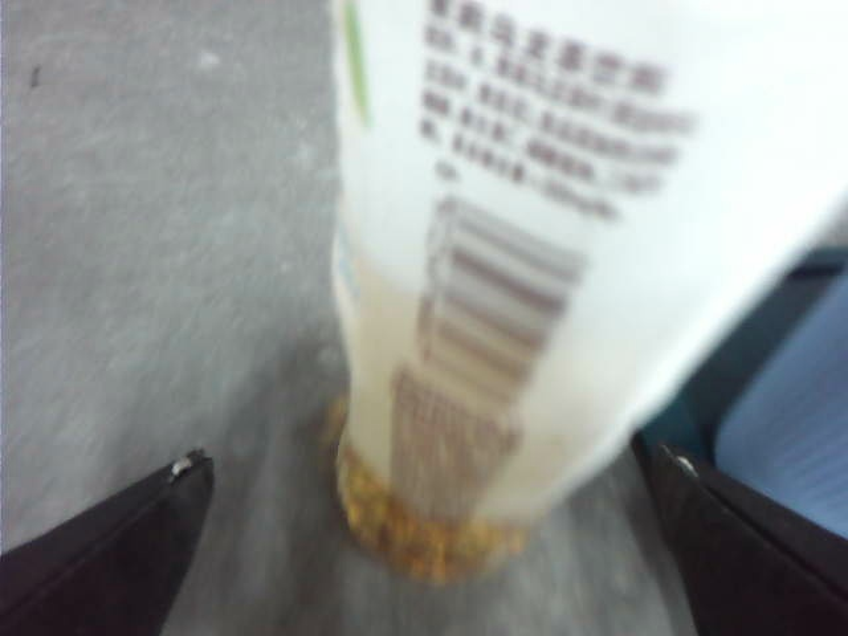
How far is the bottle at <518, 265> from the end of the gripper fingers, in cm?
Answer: 6.2 centimetres
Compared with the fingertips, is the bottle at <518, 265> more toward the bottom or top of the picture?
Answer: top
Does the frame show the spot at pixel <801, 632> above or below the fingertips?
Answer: below
